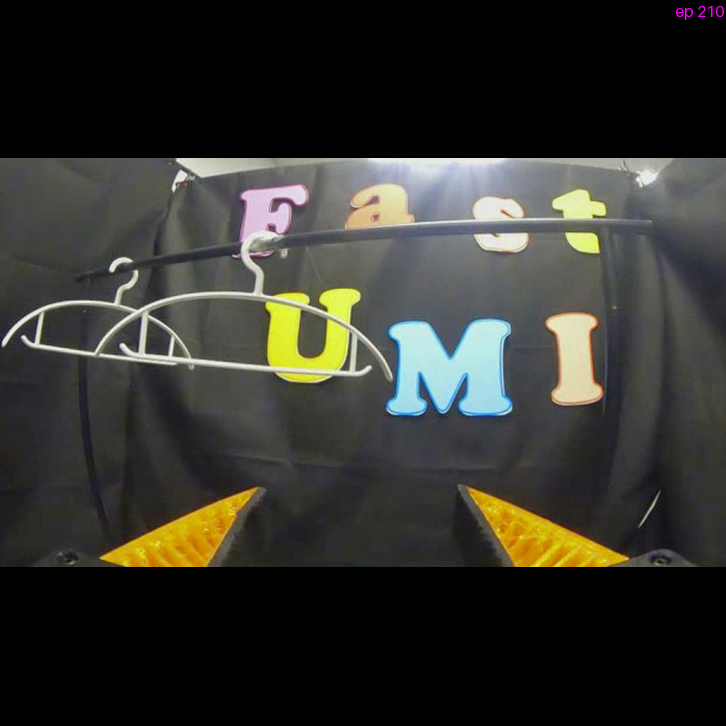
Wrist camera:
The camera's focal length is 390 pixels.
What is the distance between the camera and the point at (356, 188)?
approximately 114.8 centimeters
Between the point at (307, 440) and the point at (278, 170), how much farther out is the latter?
approximately 20.3 centimeters
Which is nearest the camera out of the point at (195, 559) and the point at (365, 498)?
the point at (195, 559)
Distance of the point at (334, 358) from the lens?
approximately 105.3 centimeters
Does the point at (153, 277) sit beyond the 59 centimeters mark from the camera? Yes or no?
yes
